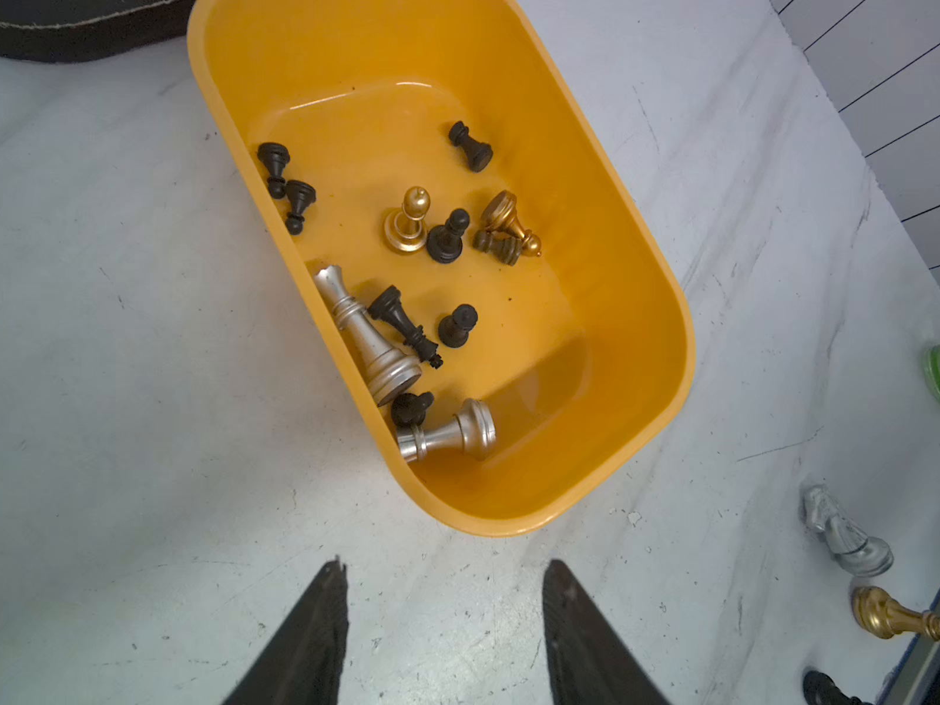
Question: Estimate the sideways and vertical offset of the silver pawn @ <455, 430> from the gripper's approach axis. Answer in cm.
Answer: right by 1.1; down by 2.7

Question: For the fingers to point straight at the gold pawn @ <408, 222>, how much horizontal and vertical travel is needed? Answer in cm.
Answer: left by 1.2; up by 5.1

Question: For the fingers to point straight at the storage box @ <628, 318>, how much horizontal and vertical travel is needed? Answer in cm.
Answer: right by 10.7; up by 0.6

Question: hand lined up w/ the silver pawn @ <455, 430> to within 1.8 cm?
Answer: no

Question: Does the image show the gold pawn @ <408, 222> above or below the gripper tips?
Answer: above

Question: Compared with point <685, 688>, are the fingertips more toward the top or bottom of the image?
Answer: top

